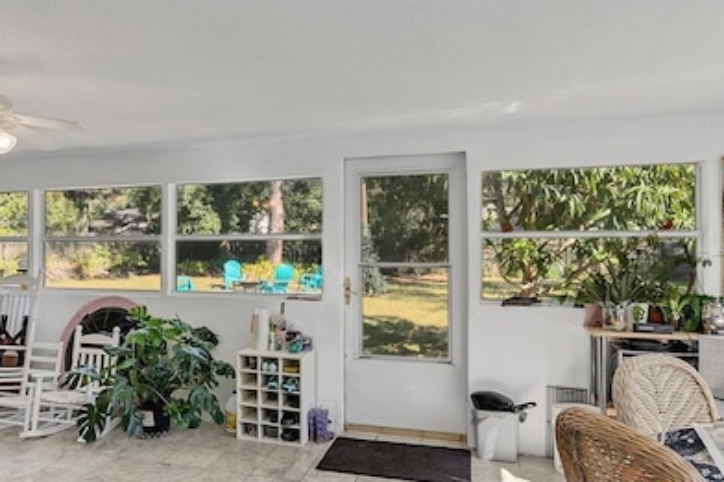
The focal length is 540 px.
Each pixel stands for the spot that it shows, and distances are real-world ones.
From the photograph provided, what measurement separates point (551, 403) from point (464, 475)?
87 centimetres

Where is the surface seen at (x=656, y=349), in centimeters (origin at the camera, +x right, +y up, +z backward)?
(185, -70, -375)

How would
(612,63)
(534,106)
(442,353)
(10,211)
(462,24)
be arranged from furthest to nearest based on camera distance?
(10,211)
(442,353)
(534,106)
(612,63)
(462,24)

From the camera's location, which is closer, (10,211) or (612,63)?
(612,63)

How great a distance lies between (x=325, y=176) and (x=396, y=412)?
6.26 feet

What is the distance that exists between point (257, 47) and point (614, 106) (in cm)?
226

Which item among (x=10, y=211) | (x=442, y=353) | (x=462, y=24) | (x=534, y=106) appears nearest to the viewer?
(x=462, y=24)

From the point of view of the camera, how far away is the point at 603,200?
3.99 meters

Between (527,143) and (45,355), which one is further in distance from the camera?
(45,355)

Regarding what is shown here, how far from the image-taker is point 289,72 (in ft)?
8.84

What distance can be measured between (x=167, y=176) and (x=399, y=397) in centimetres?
269

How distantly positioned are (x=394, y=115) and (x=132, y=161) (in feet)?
8.25

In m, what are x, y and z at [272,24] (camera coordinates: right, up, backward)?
(-0.36, 0.86, -2.13)

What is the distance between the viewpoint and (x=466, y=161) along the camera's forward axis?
4.07m

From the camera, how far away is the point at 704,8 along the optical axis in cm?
218

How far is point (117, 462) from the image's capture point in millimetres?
3358

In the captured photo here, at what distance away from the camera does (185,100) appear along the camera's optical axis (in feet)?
10.2

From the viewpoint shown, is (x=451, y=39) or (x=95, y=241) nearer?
(x=451, y=39)

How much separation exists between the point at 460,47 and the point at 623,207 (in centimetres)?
211

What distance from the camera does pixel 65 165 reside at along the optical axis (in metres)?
4.75

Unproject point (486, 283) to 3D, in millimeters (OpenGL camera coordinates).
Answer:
(868, -307, -4052)

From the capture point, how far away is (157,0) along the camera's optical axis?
1.87 metres

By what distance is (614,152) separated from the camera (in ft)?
12.8
